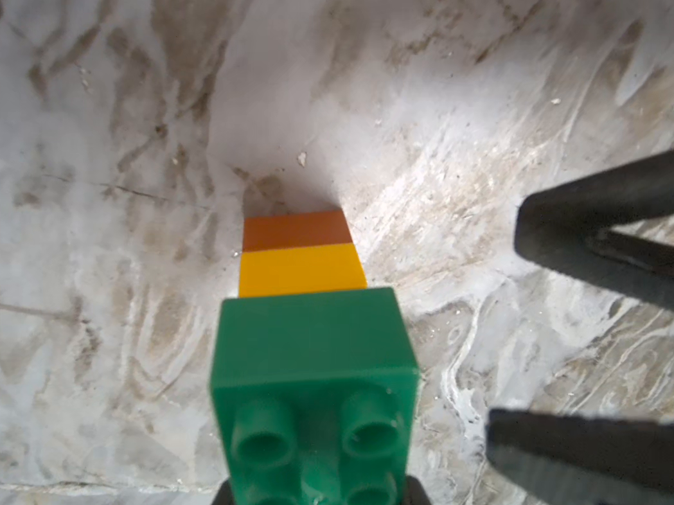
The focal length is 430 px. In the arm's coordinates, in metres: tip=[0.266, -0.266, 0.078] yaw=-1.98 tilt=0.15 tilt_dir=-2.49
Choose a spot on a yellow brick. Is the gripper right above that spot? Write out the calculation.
Yellow brick: at (323, 268)
Where the gripper would land: (322, 501)
Offset right in the image ≈ 0.006 m
Offset up in the image ≈ 0.032 m
Image right, in the arm's axes = (cos(yaw), sin(yaw)) = (cos(-1.98), sin(-1.98)) = (-0.398, -0.917)
Image up, in the arm's axes = (-sin(yaw), cos(yaw)) = (0.917, -0.398)
Move = offset right · image right + offset up · image up = 0.006 · (-0.398, -0.917) + 0.032 · (0.917, -0.398) = (0.027, -0.018) m
Goal = tip + move = (0.266, -0.266) + (0.027, -0.018) = (0.293, -0.284) m
Length of the move = √(0.027² + (-0.018)²) = 0.032 m
Lined up (within 0.02 m)? 0.032 ≥ 0.02, so no
